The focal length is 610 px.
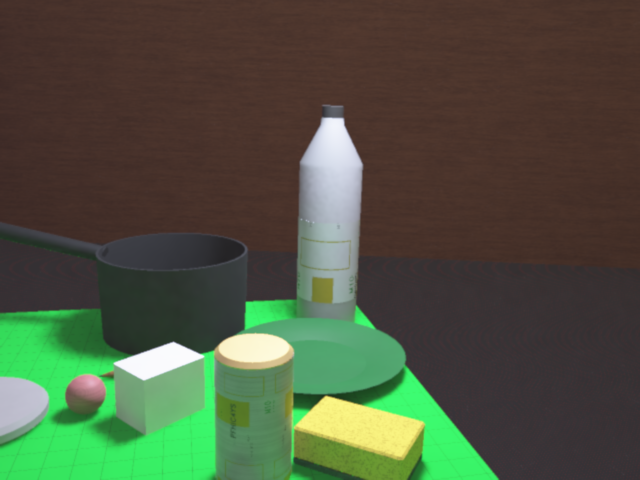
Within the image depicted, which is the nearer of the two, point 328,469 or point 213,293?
point 328,469

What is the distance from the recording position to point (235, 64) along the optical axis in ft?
12.444

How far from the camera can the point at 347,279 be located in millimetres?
864

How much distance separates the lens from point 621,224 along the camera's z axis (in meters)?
3.855

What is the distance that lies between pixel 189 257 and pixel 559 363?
199.3cm

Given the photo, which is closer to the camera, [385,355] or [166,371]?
[166,371]

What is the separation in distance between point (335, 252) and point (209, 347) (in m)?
0.212

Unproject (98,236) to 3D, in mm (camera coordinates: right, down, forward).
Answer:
(-1494, -24, 4121)

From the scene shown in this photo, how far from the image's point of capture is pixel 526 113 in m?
3.739

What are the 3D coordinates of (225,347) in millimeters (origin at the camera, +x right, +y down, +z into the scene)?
(-78, 89, 506)

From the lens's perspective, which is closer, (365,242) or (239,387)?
(239,387)

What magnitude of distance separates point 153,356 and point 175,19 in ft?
11.575

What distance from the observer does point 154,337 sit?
0.758 metres

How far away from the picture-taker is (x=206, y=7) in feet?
12.224

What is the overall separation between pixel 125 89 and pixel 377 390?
361.4 cm

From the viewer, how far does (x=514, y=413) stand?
2.074m

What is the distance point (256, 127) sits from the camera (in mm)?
3875
